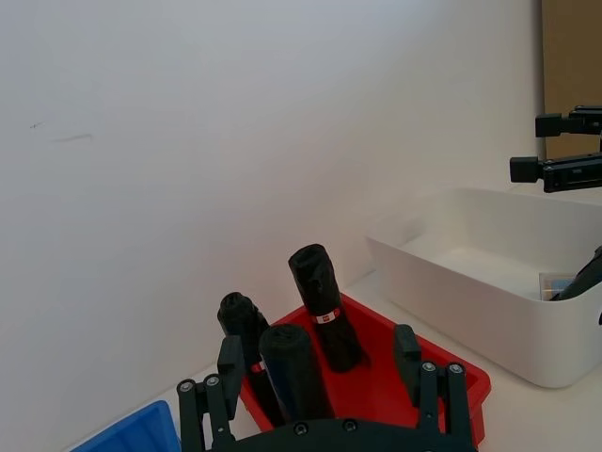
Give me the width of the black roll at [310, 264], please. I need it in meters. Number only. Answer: 0.040
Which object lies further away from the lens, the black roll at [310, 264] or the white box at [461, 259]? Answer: white box
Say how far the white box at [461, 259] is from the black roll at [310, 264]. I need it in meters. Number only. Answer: 0.322
